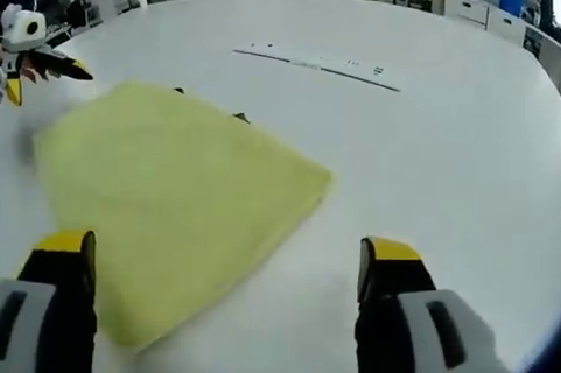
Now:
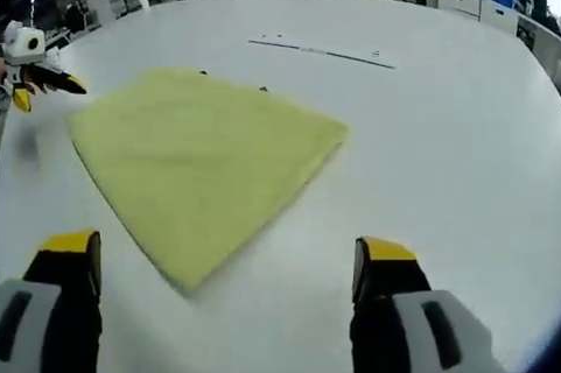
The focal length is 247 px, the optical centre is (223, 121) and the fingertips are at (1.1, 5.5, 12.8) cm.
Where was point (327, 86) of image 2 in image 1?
[316, 114]
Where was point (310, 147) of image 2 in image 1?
[289, 199]
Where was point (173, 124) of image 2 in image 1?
[138, 154]
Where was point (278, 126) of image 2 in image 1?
[251, 169]
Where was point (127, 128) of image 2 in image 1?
[93, 155]
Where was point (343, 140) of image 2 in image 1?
[327, 192]
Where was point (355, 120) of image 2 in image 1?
[345, 158]
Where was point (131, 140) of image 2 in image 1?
[93, 170]
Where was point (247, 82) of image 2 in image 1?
[226, 105]
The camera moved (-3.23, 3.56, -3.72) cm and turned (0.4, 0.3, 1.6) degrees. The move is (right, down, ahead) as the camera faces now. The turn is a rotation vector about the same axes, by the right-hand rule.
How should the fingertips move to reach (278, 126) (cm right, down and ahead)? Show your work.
In image 1: (251, 169)
Lens distortion: small
Corrected for the turn = (251, 169) rotated by (-0.4, -0.3, -1.6) degrees = (251, 170)
Parallax in y = 170 - 126 = 44 px
Pixels from centre = 170 - 121 = 49 px
Depth = (focal length * move down - pixels from centre * move ahead) / parallax = (247 * 3.56 - 49 * (-3.72)) / 44 = (879.32 - (-182.28)) / 44 = 1061.6 / 44 = 24.1 cm
Right of the camera = (x - centre x) * depth / focal length = (278 - 223) * 24.1 / 247 = 5.4 cm
Down from the camera = (y - centre y) * depth / focal length = (126 - 121) * 24.1 / 247 = 0.5 cm
From the fingertips = (right, down, depth) - fingertips = (5.4, 0.5, 24.1) - (1.1, 5.5, 12.8) = (4.3, -5.0, 11.3) cm
Between the fingers? no
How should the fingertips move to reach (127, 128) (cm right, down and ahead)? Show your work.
In image 1: (93, 155)
Lens distortion: too large to triangulate
Estimated depth ≈ 31.0 cm
Right of the camera ≈ -12.7 cm
Down from the camera ≈ 1.0 cm
From the fingertips = (right, down, depth) - fingertips = (-12.7, 1.0, 31.0) - (1.1, 5.5, 12.8) = (-13.8, -4.5, 18.2) cm
Between the fingers? no
